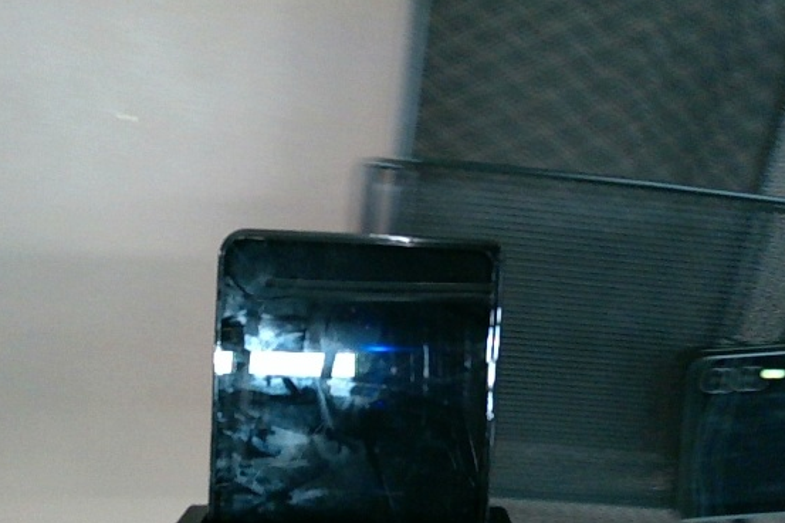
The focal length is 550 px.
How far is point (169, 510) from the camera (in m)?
0.405
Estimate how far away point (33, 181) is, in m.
0.337
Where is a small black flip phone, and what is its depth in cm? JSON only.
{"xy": [758, 429], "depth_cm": 31.8}
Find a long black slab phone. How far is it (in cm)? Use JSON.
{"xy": [352, 398], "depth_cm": 15.0}
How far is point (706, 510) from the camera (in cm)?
33.8
